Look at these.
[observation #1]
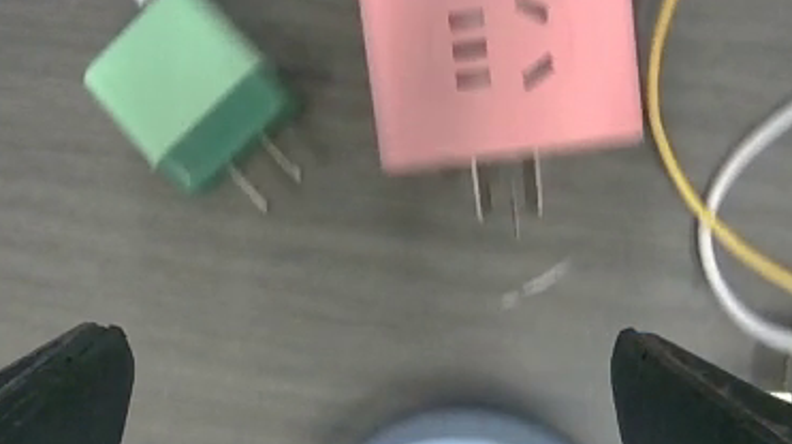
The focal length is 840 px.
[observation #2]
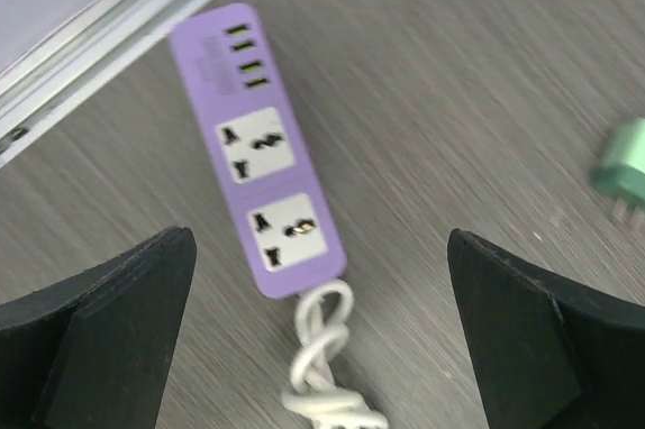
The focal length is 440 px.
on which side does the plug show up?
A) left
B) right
B
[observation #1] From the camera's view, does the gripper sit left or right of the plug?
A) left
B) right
B
